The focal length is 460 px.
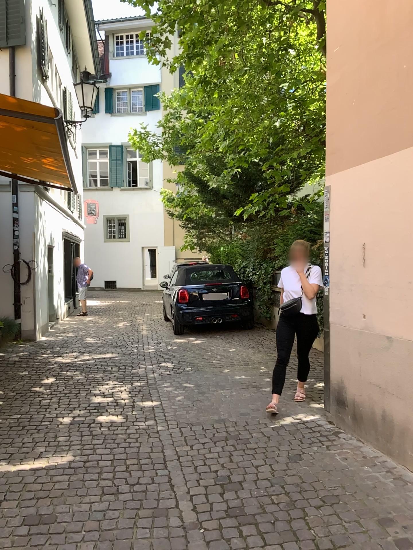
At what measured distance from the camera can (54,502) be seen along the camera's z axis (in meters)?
2.76

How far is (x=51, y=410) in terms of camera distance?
175 inches

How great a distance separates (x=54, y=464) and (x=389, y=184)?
3.10m

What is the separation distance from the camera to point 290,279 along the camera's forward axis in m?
4.50

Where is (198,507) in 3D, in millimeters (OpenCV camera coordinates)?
(-56, 1387, 2725)

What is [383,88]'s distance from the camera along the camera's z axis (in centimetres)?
328

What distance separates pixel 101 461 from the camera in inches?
131

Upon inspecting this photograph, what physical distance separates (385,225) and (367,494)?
178 centimetres

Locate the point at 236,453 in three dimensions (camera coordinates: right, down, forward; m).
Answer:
(0.22, 1.35, 3.44)

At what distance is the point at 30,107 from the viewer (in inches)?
152

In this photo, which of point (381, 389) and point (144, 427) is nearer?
point (381, 389)

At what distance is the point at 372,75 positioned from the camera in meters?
3.40

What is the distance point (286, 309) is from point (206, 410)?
1.24 meters

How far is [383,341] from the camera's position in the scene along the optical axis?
333 cm

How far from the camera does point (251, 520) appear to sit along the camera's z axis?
258 cm

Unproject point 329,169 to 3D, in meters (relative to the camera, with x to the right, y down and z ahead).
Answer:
(1.07, -0.91, 4.04)

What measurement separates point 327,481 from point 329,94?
311 cm

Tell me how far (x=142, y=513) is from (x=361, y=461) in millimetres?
1561

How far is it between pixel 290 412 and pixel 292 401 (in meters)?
0.27
